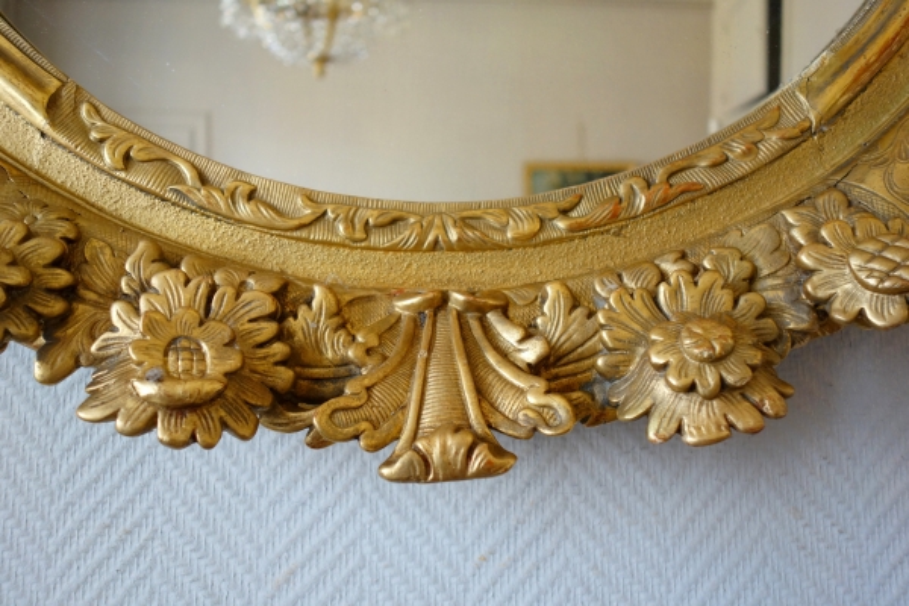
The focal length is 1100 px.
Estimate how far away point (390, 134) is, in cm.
41.1
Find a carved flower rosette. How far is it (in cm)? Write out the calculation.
Position in the image: (700, 341)
Endpoints: (624, 420), (785, 252)
Span in the image = sqrt((785 - 624)^2 + (420 - 252)^2) = 233 px
Actual span: about 8.1 cm
Distance = focal length * actual span / span in the image = 1100 * 8.1 / 233 = 38.2 cm
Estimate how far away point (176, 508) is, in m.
0.437
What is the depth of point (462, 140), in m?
0.414
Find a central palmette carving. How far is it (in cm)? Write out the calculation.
Position in the image: (443, 390)
Endpoints: (267, 423), (594, 353)
Span in the image = sqrt((594 - 267)^2 + (423 - 353)^2) = 334 px
Actual span: about 11.6 cm
Distance = focal length * actual span / span in the image = 1100 * 11.6 / 334 = 38.2 cm
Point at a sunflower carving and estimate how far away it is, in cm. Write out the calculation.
Position in the image: (187, 353)
Endpoints: (78, 411), (278, 308)
Span in the image = sqrt((278 - 78)^2 + (411 - 308)^2) = 225 px
Actual span: about 7.5 cm
Distance = focal length * actual span / span in the image = 1100 * 7.5 / 225 = 36.7 cm
